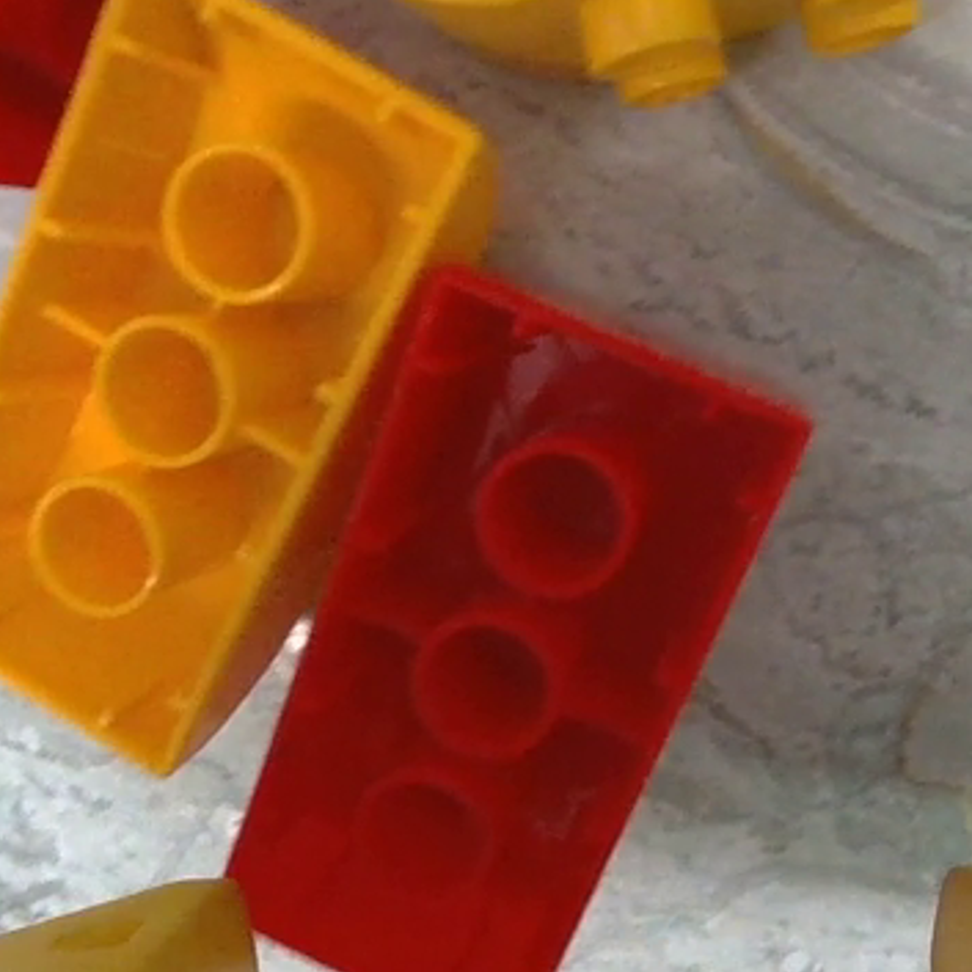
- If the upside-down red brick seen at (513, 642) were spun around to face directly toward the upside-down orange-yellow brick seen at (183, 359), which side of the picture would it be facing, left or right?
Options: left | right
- left
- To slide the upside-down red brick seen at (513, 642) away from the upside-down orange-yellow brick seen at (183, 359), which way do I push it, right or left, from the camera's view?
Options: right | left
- right
